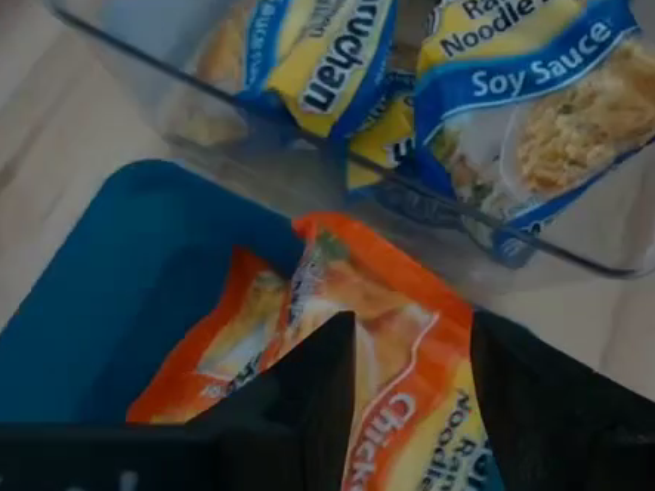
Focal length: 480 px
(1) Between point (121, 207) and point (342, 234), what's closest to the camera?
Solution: point (342, 234)
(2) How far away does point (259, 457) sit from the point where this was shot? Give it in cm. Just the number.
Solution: 4.3
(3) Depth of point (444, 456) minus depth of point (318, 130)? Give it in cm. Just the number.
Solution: -5.4
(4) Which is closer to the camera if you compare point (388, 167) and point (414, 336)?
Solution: point (414, 336)
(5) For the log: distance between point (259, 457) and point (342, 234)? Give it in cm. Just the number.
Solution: 12.8
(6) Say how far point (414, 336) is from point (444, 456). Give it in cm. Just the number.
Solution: 4.0
